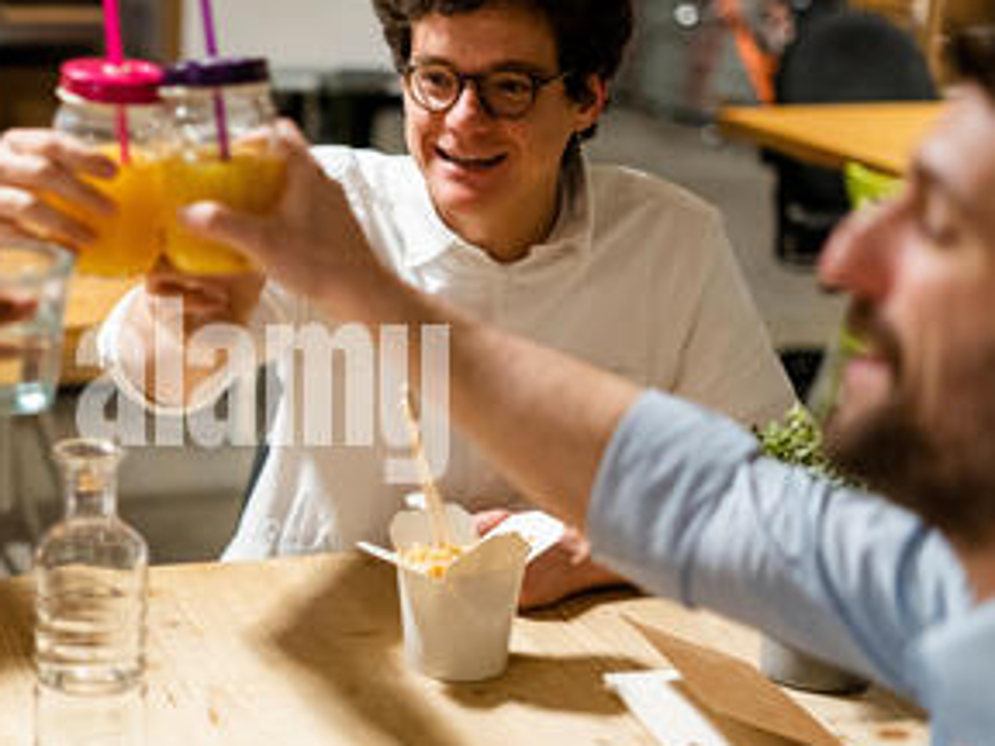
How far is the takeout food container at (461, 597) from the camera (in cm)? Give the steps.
Edges: (453, 505), (453, 683)
Real size ≈ 16.8 cm
Size in the image = 683 - 505 = 178 px
Focal length ≈ 1810 px
Distance from the camera = focal length * real size / size in the image = 1810 * 16.8 / 178 = 170.8 cm
